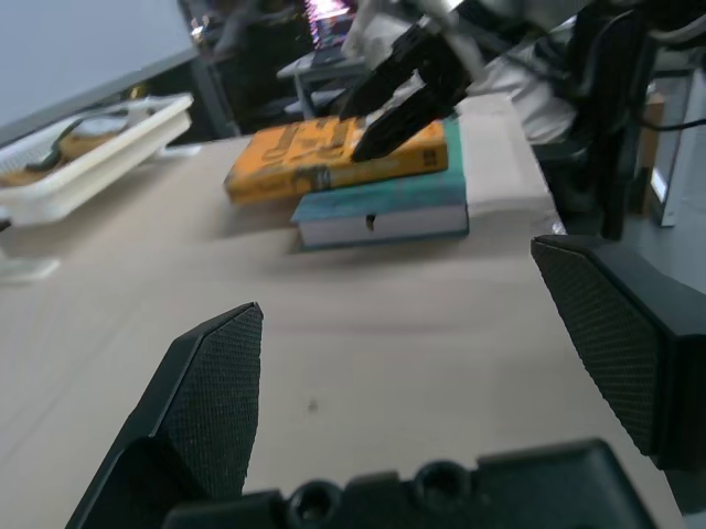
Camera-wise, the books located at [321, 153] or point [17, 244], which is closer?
books located at [321, 153]
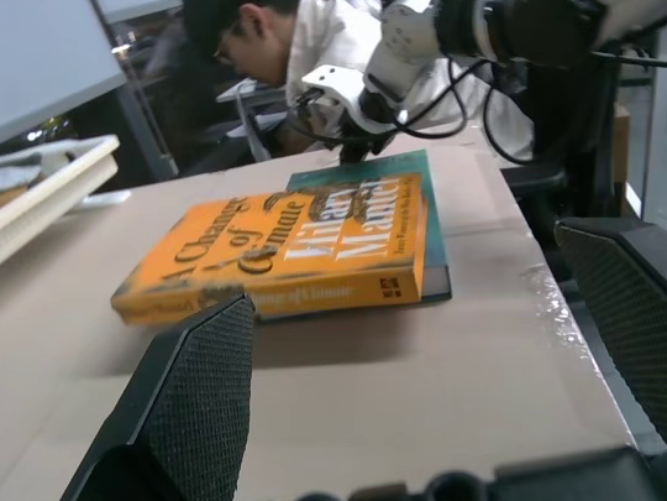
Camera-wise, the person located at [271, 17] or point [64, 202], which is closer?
point [64, 202]
